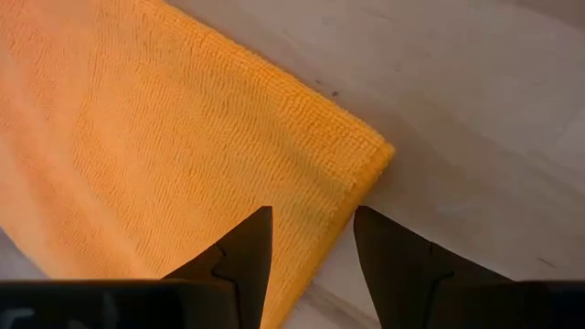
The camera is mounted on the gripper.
1. Give the distance from the end effector fingertips to the orange towel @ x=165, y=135. Answer in m.
0.088
